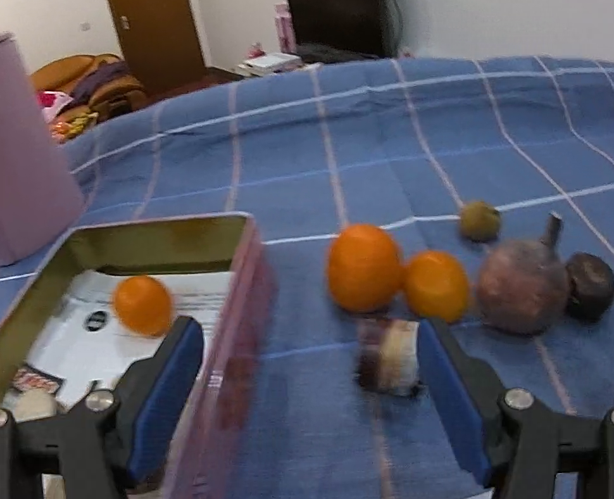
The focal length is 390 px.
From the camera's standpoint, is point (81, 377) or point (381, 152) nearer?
point (81, 377)

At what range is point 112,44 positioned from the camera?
10.759 feet

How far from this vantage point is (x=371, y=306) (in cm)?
19.5

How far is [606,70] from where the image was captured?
12.85 inches

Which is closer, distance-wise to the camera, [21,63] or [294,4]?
[21,63]

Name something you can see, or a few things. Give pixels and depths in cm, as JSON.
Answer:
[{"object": "bench", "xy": [446, 120], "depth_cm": 34.9}, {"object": "smaller orange", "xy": [437, 292], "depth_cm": 18.2}, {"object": "single small orange", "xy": [142, 305], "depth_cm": 20.5}, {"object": "big orange", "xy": [362, 267], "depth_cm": 18.8}, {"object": "stalk", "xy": [553, 230], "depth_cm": 15.9}]

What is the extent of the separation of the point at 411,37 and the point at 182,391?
5.648 ft

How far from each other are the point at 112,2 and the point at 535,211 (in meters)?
4.364

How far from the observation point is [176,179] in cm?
36.5

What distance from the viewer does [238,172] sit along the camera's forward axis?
35.6cm

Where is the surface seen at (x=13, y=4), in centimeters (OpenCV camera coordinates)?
(-297.3, -238.5, 243.3)

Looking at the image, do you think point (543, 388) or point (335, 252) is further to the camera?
point (335, 252)

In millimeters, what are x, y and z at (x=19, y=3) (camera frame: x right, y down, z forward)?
(-2911, -2396, 2472)

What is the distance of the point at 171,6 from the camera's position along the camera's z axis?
3417 millimetres

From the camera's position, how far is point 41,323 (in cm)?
21.2

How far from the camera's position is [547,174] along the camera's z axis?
10.97 inches

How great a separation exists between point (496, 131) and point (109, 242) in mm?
358

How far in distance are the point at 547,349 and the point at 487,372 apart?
114mm
